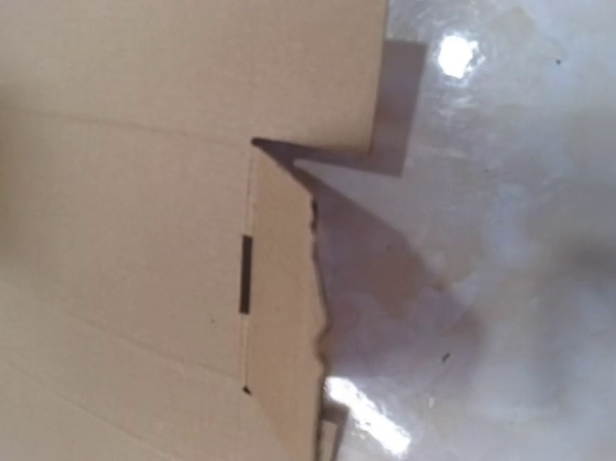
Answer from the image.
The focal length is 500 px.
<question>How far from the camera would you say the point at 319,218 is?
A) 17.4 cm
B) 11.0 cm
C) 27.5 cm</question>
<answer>A) 17.4 cm</answer>
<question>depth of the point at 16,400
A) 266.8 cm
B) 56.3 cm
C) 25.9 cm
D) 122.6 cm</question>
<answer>C) 25.9 cm</answer>
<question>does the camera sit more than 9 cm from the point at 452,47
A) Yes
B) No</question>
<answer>A) Yes</answer>
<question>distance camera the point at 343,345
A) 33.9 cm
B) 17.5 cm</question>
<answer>B) 17.5 cm</answer>
